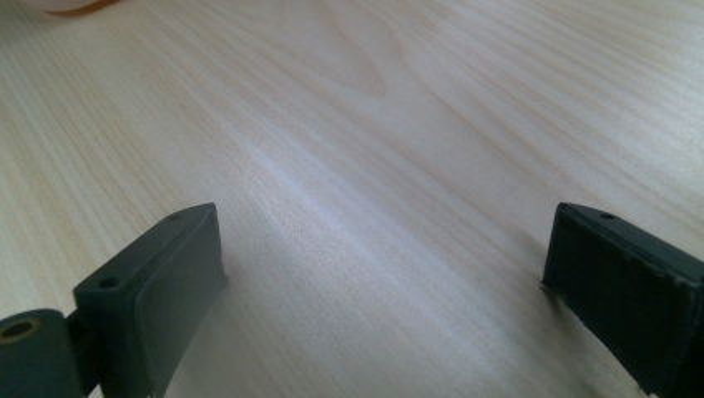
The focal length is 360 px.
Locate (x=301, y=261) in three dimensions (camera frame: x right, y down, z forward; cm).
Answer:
(-1.8, 2.3, 13.1)

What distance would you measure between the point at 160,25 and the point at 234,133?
0.098 m

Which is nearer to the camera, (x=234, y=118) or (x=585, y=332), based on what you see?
(x=585, y=332)

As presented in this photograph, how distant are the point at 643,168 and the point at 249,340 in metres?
0.161

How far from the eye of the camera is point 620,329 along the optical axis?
0.074m

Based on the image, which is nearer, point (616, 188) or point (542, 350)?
point (542, 350)

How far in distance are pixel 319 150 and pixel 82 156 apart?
107mm

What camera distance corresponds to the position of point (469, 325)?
11.7 centimetres

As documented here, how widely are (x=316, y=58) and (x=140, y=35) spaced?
4.09 inches

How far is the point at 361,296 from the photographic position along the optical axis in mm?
124

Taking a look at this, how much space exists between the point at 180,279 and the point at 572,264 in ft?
0.295

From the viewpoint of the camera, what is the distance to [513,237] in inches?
5.14

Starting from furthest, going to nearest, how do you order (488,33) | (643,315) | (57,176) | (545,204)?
(488,33) > (57,176) > (545,204) > (643,315)

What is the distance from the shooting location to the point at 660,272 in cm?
6.3

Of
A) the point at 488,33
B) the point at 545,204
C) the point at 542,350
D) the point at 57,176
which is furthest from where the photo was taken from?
the point at 488,33

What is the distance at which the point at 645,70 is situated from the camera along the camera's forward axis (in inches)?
6.47

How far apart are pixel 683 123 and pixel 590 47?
0.176 ft

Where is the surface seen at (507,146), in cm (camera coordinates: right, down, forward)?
(6.5, -2.2, 14.9)

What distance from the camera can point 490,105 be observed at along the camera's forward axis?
0.160 metres

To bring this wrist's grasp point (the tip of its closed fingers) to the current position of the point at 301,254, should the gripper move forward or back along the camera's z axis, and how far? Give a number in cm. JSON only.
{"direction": "forward", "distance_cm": 2.0}

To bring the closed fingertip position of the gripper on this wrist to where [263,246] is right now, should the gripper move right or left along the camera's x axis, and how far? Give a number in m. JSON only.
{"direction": "left", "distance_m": 0.042}

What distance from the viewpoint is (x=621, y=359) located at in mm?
75

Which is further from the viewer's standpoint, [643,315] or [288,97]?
[288,97]

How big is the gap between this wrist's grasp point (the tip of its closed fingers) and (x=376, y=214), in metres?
0.026

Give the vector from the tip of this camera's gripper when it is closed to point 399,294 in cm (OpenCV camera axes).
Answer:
(0.8, 2.6, 1.1)

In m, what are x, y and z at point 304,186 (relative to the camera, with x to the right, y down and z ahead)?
(-0.019, -0.005, 0.146)

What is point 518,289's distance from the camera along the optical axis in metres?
0.122
